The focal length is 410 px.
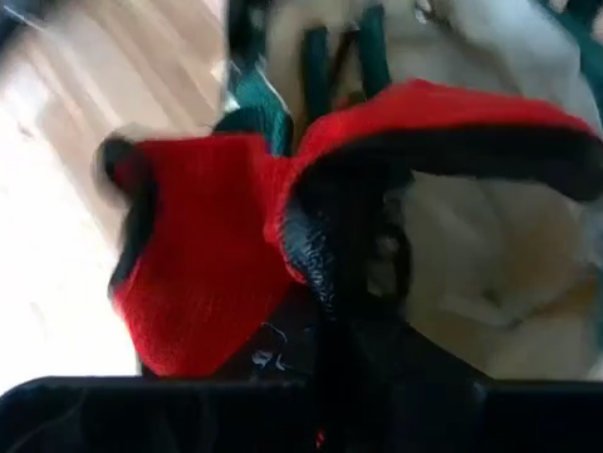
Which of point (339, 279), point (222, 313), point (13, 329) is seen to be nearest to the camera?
point (339, 279)

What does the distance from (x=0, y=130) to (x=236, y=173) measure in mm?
472

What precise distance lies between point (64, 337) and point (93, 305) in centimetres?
4.9

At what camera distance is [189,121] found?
353 mm

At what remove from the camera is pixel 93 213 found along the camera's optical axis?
38.4 cm

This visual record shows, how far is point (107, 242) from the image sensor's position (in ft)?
1.230

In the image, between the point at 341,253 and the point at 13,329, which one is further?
the point at 13,329

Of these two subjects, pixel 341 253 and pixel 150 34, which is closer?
pixel 341 253

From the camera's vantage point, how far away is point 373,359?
64mm

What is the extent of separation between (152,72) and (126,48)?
0.148 ft

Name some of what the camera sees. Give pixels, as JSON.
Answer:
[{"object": "black-and-red glove", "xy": [259, 239]}]

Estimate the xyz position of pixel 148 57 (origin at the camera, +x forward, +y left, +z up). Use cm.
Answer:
(37.6, 14.4, 15.9)

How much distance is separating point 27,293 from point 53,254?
5.4 cm

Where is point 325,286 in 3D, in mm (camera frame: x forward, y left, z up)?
(86, -5, -13)

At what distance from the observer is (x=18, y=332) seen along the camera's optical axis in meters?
0.406

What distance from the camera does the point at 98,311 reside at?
37.1 cm

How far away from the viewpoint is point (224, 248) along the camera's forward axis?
112 millimetres

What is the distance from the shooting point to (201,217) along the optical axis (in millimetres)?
111
